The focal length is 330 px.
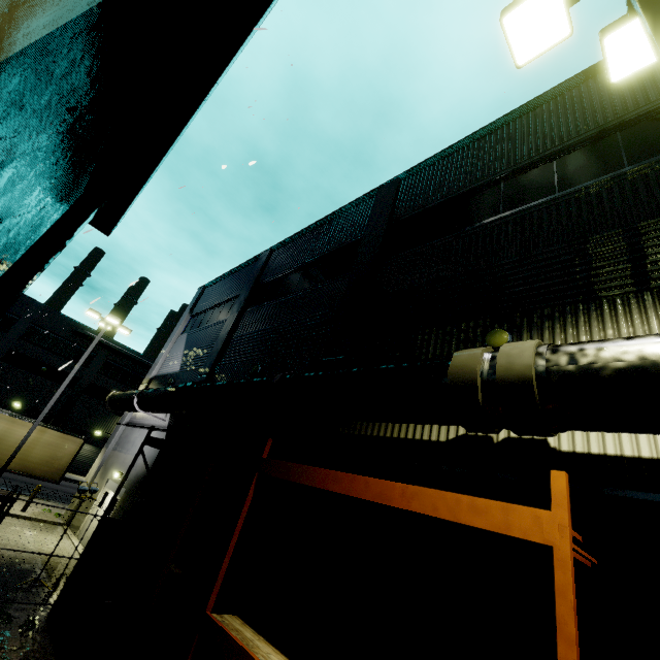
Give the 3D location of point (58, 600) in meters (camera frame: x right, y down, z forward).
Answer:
(-6.72, 6.69, 8.16)

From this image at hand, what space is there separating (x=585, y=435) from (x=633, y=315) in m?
2.01

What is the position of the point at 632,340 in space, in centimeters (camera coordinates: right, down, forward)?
(318, 11, 347)

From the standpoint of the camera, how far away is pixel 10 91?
340 centimetres

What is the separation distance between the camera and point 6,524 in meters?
13.6

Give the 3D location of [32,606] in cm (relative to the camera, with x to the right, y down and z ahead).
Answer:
(-742, 691, 823)

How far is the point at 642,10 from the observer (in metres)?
2.86

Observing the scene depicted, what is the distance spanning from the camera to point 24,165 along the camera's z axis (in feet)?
16.3

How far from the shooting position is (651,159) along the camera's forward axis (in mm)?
6086

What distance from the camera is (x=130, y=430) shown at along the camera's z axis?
17.5m

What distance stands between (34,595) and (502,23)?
51.3 ft

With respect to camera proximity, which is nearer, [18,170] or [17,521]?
[18,170]

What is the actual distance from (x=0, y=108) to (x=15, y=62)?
1.95ft

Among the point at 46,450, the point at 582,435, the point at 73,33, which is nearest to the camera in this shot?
the point at 73,33

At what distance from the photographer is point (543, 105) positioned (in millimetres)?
9039

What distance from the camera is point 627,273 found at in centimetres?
530

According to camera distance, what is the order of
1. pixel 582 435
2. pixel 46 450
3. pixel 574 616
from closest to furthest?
pixel 574 616
pixel 582 435
pixel 46 450

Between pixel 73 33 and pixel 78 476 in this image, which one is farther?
pixel 78 476

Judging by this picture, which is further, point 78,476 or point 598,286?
point 78,476

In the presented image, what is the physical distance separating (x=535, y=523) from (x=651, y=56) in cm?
571

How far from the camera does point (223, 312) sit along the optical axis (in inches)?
716

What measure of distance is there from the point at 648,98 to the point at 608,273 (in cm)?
457

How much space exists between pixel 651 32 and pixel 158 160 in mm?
8873
